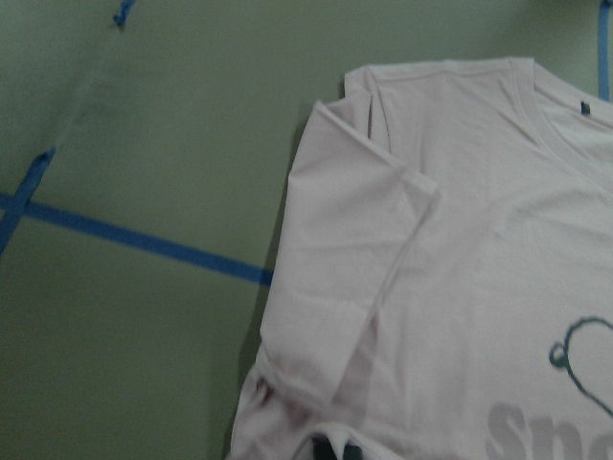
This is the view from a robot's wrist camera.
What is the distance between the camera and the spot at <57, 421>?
About 237 millimeters.
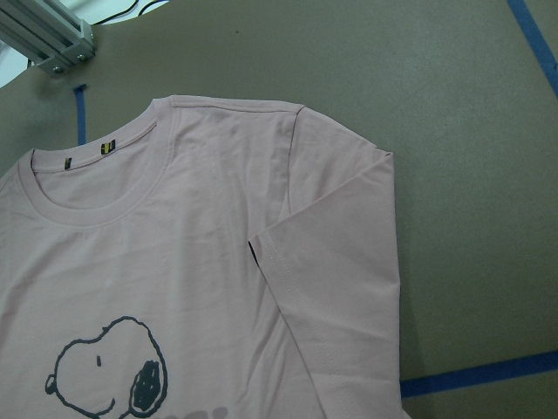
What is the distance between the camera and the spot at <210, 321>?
About 309 millimeters.
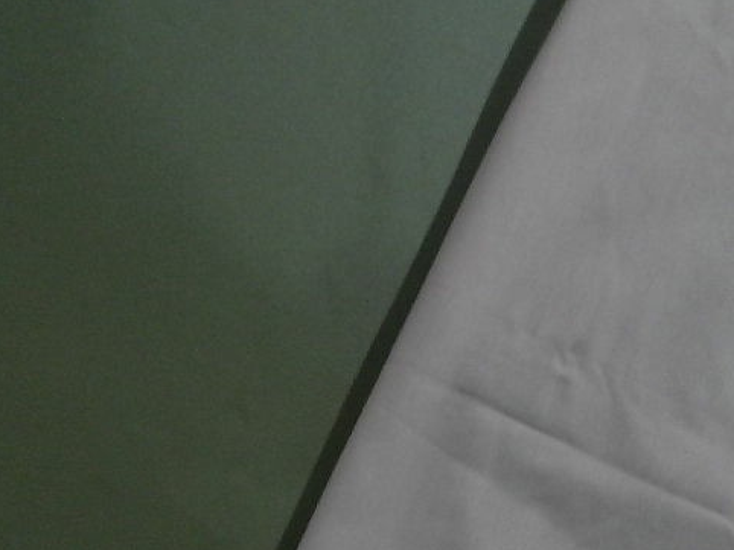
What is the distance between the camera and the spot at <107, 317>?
About 167 millimeters.
